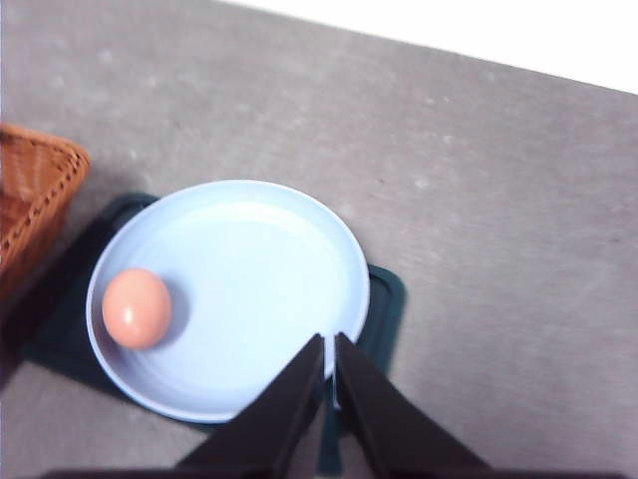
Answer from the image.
Before I do anything, I need to know how wide the pinkish-brown egg is. [inches] A rough figure will do. 2 inches
i need the depth for the pinkish-brown egg
[inches] A rough figure will do. 12 inches
Estimate the distance between the camera and the black tray. [inches] A rough figure will do. 14 inches
Find the real distance, not the image one, between the light-blue plate at pixel (x=260, y=289) and the black tray at pixel (x=384, y=300). [inches] A rough figure will do. 4 inches
